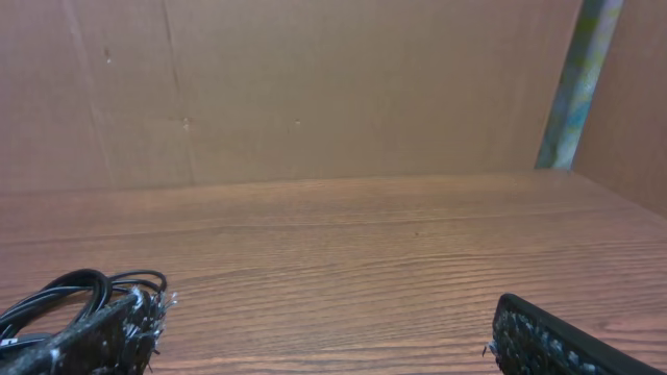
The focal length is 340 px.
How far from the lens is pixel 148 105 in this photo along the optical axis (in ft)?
1.85

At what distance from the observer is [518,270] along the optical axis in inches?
15.50

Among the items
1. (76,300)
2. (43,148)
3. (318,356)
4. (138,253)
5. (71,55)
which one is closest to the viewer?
(318,356)

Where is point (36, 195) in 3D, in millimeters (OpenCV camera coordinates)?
(-520, 17, 593)

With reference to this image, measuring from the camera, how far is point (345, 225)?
490 mm

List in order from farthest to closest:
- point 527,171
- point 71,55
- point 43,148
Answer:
1. point 527,171
2. point 43,148
3. point 71,55

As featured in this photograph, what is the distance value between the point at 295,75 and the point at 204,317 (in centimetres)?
39.9

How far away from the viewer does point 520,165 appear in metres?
0.68

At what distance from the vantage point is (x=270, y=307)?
1.137 ft

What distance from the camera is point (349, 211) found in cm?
52.6

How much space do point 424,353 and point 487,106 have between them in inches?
19.30

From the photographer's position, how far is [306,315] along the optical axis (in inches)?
13.28

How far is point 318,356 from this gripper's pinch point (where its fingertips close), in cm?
23.0

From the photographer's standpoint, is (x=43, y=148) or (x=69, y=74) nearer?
(x=69, y=74)

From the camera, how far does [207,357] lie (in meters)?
0.29

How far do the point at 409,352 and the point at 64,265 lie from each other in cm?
41.6

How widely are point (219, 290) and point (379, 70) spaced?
43.0 cm

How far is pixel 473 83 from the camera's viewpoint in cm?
60.7

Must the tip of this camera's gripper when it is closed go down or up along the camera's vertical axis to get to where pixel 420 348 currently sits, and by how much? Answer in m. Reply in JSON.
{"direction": "down", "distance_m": 0.110}

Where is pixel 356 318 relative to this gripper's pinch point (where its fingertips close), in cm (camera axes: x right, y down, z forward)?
(2.6, 9.5, 23.8)

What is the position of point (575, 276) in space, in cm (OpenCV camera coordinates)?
(28.1, 10.4, 38.3)

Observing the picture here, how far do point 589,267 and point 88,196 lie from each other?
0.76 m

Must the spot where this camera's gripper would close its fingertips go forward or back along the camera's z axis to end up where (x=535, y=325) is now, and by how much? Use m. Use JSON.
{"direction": "back", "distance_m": 0.018}

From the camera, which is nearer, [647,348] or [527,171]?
[647,348]

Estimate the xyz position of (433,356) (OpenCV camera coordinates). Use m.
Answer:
(0.089, 0.148, 0.291)

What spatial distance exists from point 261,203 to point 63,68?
0.38m

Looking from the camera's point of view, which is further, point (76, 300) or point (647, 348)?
point (76, 300)
